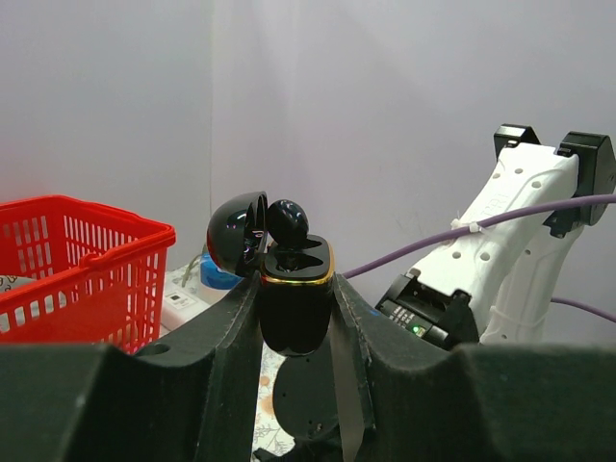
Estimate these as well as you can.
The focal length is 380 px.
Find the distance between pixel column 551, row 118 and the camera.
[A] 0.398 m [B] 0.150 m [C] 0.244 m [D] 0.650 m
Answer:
[D]
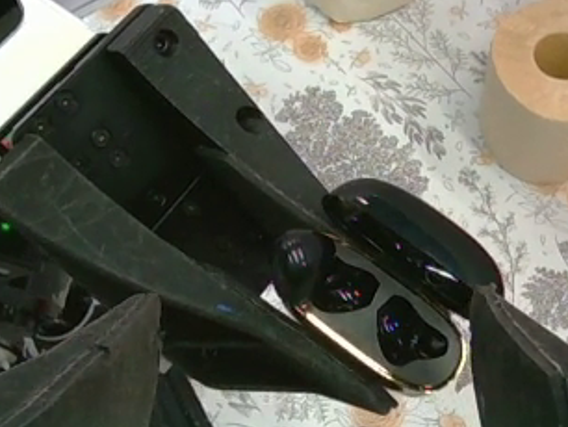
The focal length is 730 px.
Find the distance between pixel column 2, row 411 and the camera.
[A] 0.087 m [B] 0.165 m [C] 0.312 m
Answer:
[A]
